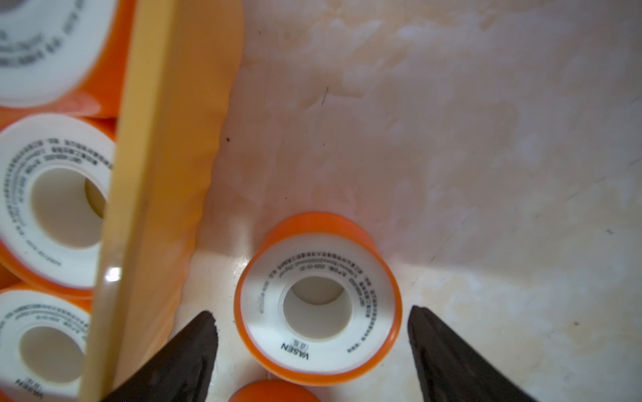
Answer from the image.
Input: How far to the side of the end effector does the orange sealing tape roll at pixel <63, 39> lie? No need to be exact.
Output: 6 cm left
Input: To center the gripper's aim on the orange sealing tape roll at pixel <63, 39>, which vertical direction in the camera picture?
Output: Up
Input: How far does the camera sit from the orange sealing tape roll at pixel <63, 39>? No need to be exact.
Output: 5 cm
